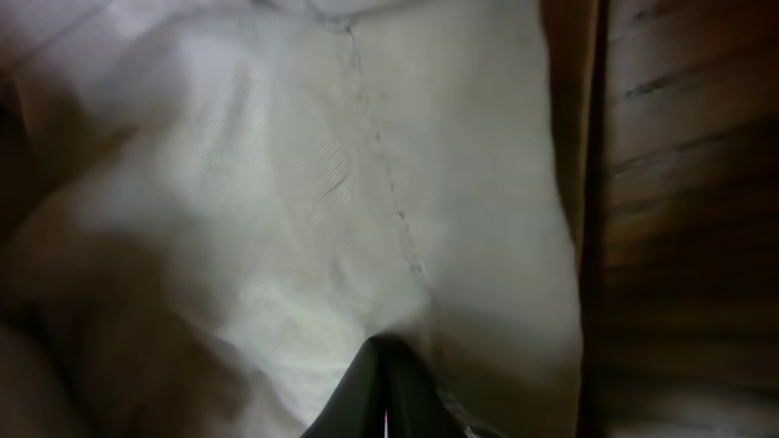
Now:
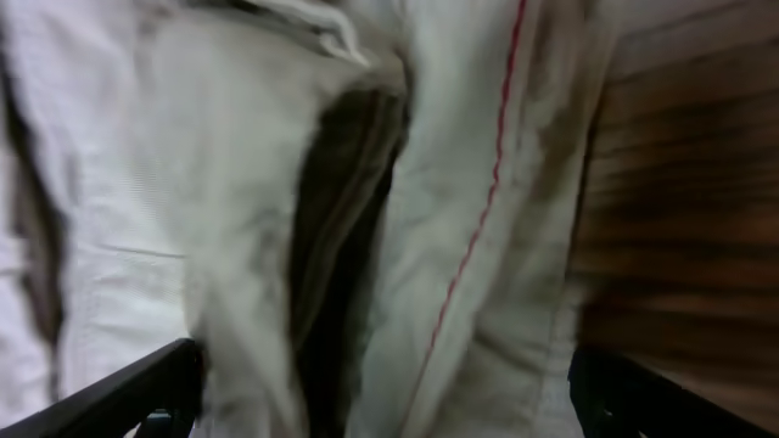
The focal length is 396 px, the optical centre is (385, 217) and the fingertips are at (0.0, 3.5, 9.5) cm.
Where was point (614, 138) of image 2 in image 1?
[642, 181]
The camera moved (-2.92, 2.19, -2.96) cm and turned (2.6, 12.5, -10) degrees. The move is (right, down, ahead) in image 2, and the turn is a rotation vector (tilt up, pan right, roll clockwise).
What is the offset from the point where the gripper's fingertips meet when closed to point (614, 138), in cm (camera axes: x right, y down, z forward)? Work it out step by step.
Match in image 1: (642, 181)
Lens distortion: small
Corrected for the turn = (642, 181) rotated by (-2.6, -12.5, 10) degrees = (534, 235)
Disparity in y = 235 - 138 = 97 px
Pixels from centre = 235 - 217 = 18 px
Depth = (focal length · move down - pixels from centre · move ahead) / disparity = (396 · 2.19 - 18 · (-2.96)) / 97 = (867.24 - (-53.28)) / 97 = 920.52 / 97 = 9.5 cm
Right of the camera = (x - centre x) · depth / focal length = (614 - 385) · 9.5 / 396 = 5.5 cm
Down from the camera = (y - centre y) · depth / focal length = (138 - 217) · 9.5 / 396 = -1.9 cm
Offset = (right, down, depth) - fingertips = (5.5, -1.9, 9.5) - (0.0, 3.5, 9.5) = (5.5, -5.4, 0.0) cm
Between the fingers? no
